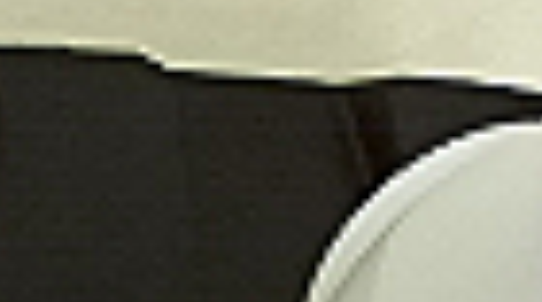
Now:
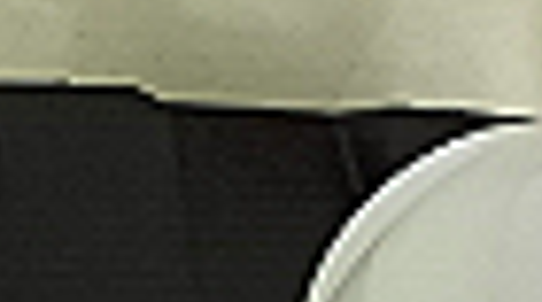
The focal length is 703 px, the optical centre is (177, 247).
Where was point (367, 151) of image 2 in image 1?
[374, 122]
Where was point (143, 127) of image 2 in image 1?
[147, 95]
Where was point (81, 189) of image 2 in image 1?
[85, 154]
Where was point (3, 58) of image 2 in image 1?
[7, 25]
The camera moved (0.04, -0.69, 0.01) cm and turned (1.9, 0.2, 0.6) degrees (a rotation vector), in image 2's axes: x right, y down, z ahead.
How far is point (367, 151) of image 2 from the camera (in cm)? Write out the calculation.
In image 1: (374, 122)
Lens distortion: small
With the camera's turn undone = (374, 122) rotated by (-1.9, -0.2, -0.6) degrees = (369, 144)
Parallax in y = 144 - 151 = -7 px, too small to triangulate
Depth ≈ 64.6 cm
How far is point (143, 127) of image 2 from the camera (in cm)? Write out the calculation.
In image 1: (147, 95)
Lens distortion: small
With the camera's turn undone = (147, 95) rotated by (-1.9, -0.2, -0.6) degrees = (143, 120)
Parallax in y = 120 - 127 = -7 px, too small to triangulate
Depth ≈ 49.5 cm
